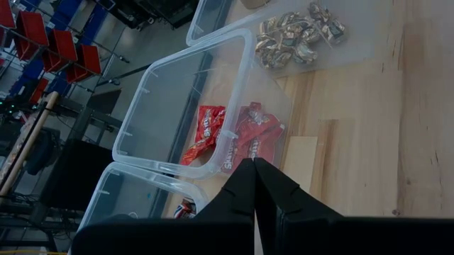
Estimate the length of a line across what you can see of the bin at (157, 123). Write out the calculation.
Real span ≈ 26.9 cm
Opposite edges: (124, 120), (284, 93)
Span in pixels = √((284 − 124)² + (120 − 93)²) = 162 px
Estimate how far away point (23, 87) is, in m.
2.313
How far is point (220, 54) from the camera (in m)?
0.361
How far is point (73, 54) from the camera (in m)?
3.180
